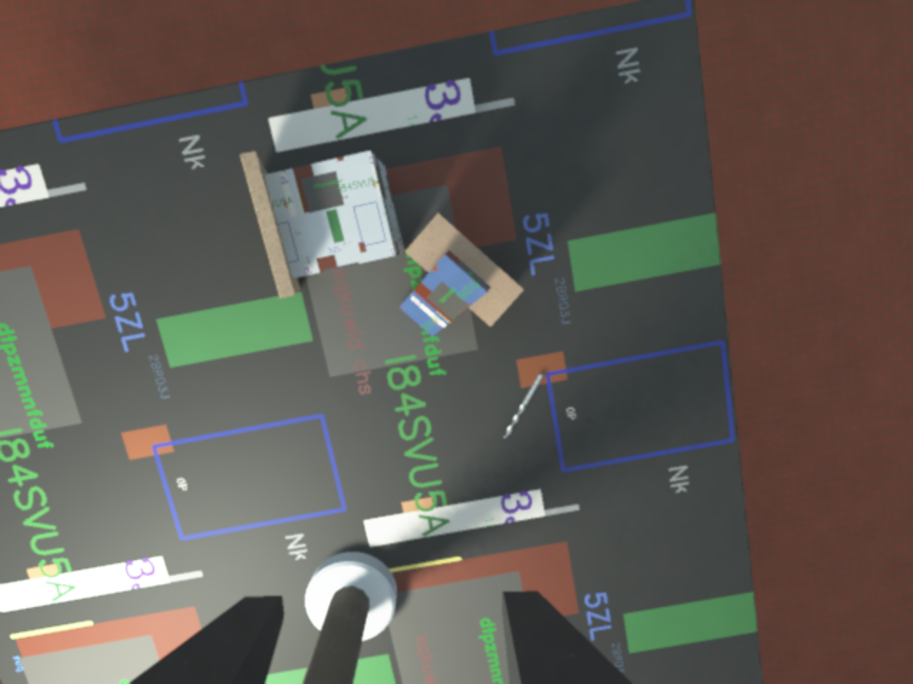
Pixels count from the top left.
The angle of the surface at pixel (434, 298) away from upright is 34 deg.
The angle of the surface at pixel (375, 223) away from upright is 90 deg.
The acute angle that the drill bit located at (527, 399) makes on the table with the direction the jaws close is 62 deg.
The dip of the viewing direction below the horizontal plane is 80 deg.
